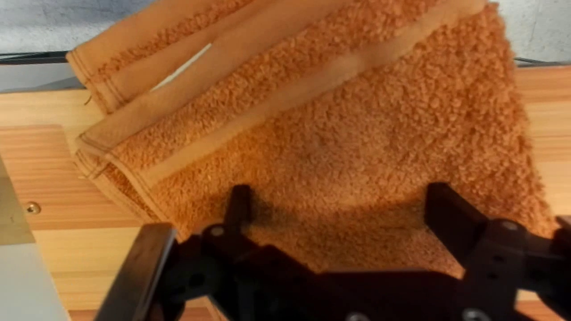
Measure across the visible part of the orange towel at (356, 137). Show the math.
True span ≈ 20.5 cm
Opposite edges: (77, 137), (529, 137)
Span in the image = 529 − 77 = 452 px
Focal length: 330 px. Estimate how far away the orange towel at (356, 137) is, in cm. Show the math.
Depth = focal length × true span ÷ span in the image = 330 × 20.5 ÷ 452 = 15.0 cm
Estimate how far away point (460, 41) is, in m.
0.138
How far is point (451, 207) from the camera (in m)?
0.138
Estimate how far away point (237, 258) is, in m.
0.095
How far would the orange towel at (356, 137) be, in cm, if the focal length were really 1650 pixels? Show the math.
Depth = focal length × true span ÷ span in the image = 1650 × 20.5 ÷ 452 = 74.8 cm
